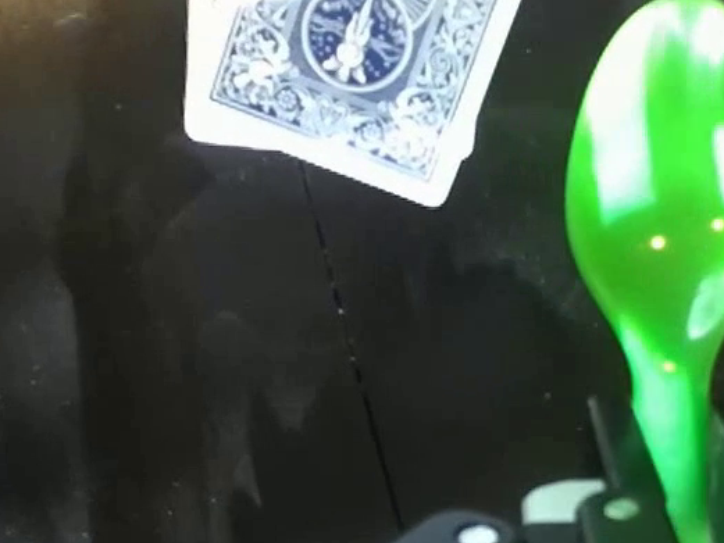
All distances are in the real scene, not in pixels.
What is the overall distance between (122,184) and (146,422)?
6.0 centimetres

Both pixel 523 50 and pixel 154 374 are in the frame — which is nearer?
pixel 523 50

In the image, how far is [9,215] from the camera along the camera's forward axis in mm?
257

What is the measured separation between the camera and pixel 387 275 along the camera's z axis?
0.251 m

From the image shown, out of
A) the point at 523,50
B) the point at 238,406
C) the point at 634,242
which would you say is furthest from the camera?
the point at 238,406

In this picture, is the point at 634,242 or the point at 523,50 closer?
the point at 634,242

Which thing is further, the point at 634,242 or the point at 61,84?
the point at 61,84

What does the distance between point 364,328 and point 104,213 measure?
67 millimetres

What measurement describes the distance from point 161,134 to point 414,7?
0.066 meters

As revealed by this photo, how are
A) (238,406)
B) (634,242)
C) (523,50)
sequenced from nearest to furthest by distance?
(634,242), (523,50), (238,406)

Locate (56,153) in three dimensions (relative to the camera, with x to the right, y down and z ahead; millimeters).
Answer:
(-71, -27, 254)

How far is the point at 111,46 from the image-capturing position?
0.248 m

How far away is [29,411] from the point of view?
266mm

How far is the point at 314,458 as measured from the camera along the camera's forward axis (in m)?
0.261

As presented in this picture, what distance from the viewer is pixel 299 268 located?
253mm

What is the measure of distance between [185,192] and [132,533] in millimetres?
90

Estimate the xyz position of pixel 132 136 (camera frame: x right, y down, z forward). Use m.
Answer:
(-0.053, -0.031, 0.251)

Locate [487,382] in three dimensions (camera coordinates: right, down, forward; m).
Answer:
(0.032, 0.028, 0.253)

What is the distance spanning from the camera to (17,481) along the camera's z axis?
27.0 centimetres

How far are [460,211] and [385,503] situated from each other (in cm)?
7.8

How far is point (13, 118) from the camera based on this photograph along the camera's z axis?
0.830 feet

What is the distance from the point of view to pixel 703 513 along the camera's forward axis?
0.151m

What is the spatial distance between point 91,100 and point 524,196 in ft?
0.339
